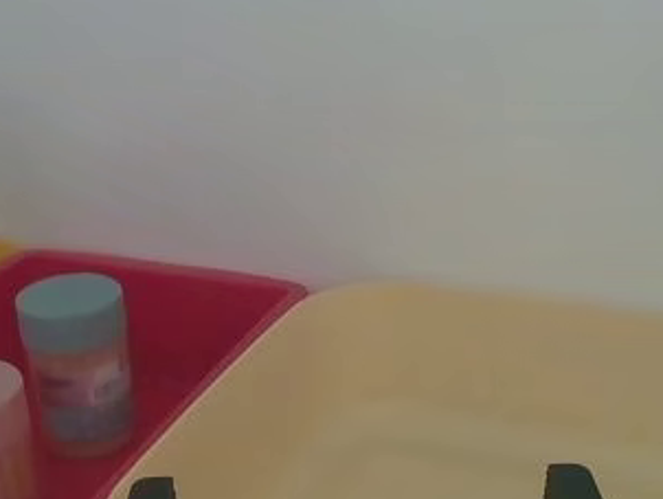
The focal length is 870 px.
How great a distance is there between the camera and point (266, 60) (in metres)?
0.43

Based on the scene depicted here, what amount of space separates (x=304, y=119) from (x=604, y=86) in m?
0.14

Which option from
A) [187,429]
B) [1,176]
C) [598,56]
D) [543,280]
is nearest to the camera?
[187,429]

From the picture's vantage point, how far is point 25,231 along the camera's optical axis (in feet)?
1.69

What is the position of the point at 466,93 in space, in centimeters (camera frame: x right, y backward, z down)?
(6.2, -40.4, -7.1)

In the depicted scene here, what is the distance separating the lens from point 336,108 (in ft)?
1.40

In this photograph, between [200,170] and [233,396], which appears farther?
[200,170]

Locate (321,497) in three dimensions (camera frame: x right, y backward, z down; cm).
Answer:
(-0.4, -38.0, 11.2)

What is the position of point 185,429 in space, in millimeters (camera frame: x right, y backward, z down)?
(-53, -308, 65)

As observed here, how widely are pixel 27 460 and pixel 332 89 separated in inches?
8.69

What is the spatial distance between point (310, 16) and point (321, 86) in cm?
3.3

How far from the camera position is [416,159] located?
423 mm

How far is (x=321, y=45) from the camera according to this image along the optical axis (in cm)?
42.0

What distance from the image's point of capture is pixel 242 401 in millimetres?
349

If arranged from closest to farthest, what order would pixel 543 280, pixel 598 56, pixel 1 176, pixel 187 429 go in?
pixel 187 429
pixel 598 56
pixel 543 280
pixel 1 176

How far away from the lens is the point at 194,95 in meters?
0.45

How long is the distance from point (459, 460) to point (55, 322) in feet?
0.65

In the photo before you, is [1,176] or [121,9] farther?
[1,176]

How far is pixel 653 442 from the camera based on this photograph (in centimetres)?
40.4

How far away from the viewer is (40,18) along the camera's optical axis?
465 mm

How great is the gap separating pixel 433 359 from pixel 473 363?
0.02 meters

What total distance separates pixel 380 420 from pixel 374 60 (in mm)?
175

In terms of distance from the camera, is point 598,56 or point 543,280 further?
point 543,280
